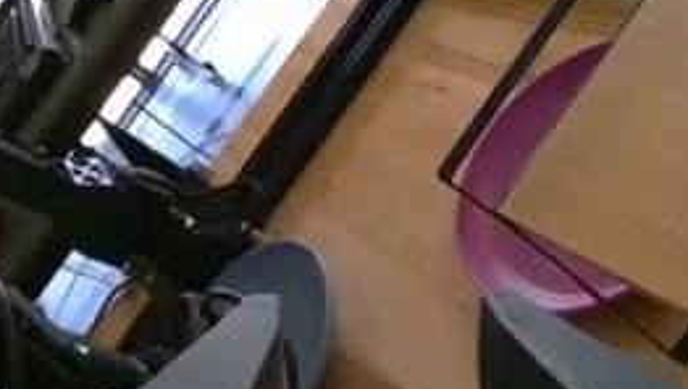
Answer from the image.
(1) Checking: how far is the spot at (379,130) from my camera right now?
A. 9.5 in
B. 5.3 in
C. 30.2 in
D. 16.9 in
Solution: C
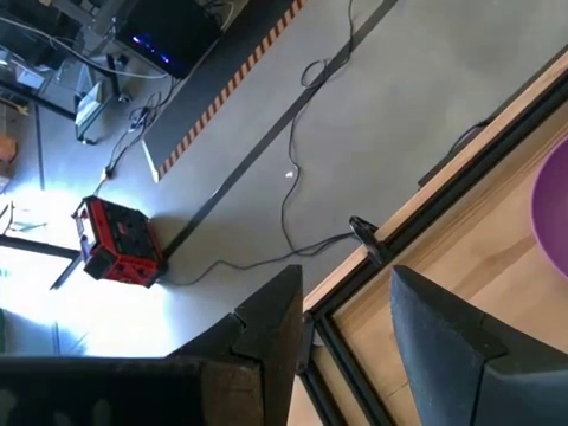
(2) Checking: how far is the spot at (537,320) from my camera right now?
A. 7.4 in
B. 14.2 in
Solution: B
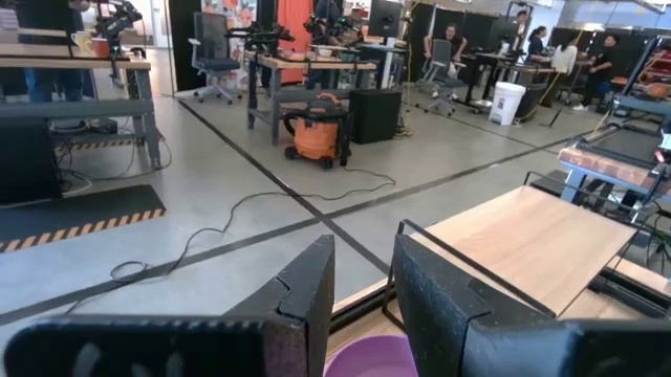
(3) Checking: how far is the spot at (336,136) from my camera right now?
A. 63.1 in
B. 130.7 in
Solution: B
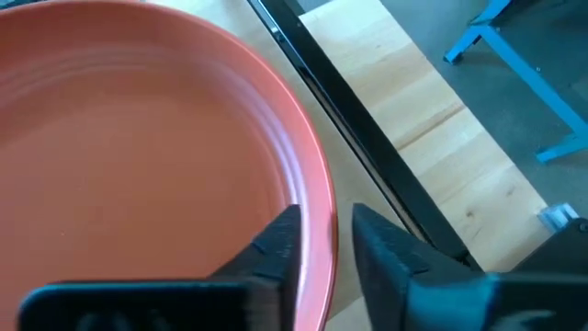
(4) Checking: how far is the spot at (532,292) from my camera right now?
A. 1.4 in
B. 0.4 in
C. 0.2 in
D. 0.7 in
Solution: A
